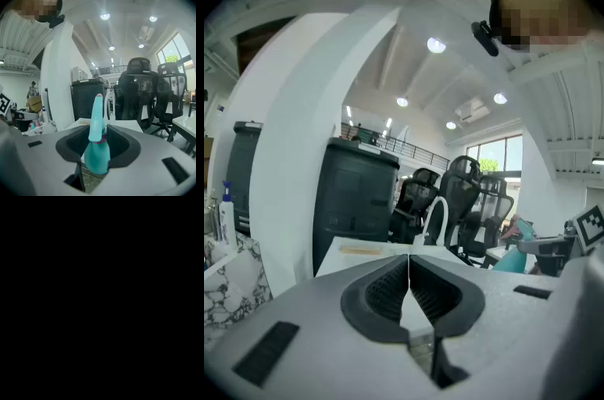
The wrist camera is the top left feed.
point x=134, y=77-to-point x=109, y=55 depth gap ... 406.4 cm
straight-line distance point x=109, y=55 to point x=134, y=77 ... 552.4 cm
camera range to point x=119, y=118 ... 77.7 cm
